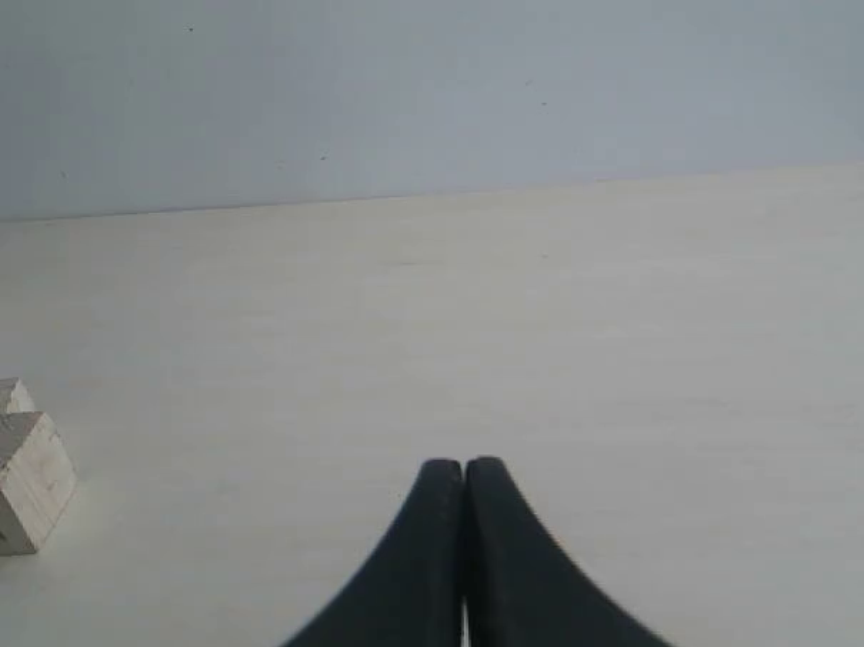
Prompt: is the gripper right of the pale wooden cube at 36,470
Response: yes

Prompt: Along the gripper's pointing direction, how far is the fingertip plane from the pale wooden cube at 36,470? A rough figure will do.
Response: approx. 20 centimetres

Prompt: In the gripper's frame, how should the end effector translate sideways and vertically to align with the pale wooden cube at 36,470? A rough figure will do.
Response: 20 centimetres left / 12 centimetres down

